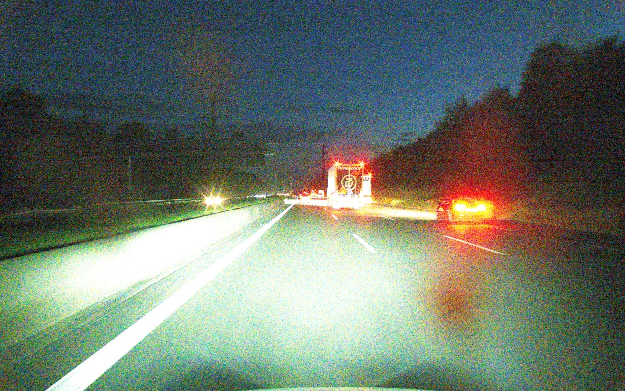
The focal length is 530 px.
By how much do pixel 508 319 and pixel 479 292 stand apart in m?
1.85

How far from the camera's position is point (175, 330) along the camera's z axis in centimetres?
600

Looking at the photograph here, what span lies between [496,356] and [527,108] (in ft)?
178

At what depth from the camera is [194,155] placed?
77111 millimetres

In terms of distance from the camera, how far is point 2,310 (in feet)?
17.3

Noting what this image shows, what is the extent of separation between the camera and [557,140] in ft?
154

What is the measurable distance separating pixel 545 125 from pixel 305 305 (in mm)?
45347

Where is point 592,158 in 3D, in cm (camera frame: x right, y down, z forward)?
(1912, -223, 3656)

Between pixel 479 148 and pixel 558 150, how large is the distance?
24.7 metres

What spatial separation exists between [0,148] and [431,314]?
56953 mm

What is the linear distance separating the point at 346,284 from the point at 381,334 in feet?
10.7

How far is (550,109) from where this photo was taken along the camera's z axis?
4368 centimetres

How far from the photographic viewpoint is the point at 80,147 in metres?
72.0

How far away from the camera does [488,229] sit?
77.9 ft

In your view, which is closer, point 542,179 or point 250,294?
point 250,294

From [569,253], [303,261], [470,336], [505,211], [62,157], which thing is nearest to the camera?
[470,336]

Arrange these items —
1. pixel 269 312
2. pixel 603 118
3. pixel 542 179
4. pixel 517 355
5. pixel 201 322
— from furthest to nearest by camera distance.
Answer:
1. pixel 542 179
2. pixel 603 118
3. pixel 269 312
4. pixel 201 322
5. pixel 517 355

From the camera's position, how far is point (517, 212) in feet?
110

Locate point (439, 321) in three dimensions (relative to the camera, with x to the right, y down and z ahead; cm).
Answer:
(153, 153, 657)

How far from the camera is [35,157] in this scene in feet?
175

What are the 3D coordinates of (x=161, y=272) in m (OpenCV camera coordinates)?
(-3.07, 1.50, 10.33)

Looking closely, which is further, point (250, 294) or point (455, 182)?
point (455, 182)

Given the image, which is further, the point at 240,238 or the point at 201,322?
the point at 240,238
